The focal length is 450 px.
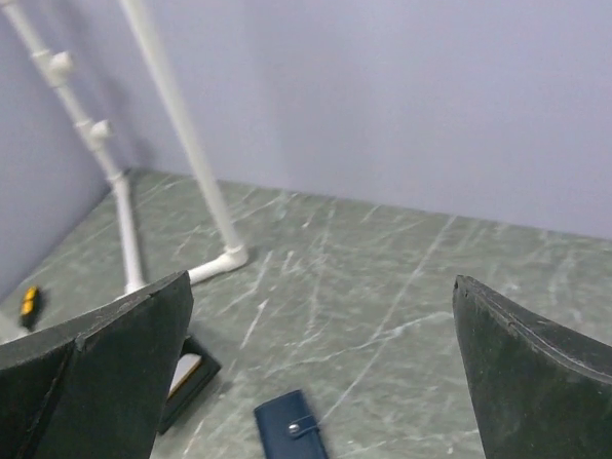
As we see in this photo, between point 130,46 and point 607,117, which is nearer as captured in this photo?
point 607,117

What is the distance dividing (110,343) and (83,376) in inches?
0.42

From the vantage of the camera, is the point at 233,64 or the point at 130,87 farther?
the point at 130,87

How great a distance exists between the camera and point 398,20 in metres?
0.62

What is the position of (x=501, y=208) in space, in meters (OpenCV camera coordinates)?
(0.347, -0.036, 0.768)

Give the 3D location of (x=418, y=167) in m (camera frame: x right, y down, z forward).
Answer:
(0.201, -0.110, 0.782)

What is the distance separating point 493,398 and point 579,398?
0.04 m

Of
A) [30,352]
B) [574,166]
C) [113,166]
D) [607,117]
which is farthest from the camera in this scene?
[113,166]

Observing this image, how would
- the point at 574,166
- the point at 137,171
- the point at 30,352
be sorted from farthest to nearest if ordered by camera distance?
the point at 137,171
the point at 574,166
the point at 30,352

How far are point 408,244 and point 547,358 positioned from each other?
72.8cm

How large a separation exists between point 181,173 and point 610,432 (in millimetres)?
1073

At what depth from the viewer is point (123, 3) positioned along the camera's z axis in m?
0.51

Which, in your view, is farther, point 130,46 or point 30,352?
point 130,46

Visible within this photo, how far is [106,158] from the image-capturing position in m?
0.99

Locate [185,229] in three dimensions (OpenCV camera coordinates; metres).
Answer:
(-0.245, 0.000, 0.928)

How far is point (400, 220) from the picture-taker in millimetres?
838

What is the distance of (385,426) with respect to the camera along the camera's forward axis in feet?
1.93

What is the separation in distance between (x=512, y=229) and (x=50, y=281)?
0.88 metres

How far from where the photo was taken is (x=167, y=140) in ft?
3.31

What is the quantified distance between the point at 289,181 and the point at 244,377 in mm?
423

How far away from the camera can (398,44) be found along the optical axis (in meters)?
0.64

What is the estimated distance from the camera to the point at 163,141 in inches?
40.07

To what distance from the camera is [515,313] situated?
0.334 feet
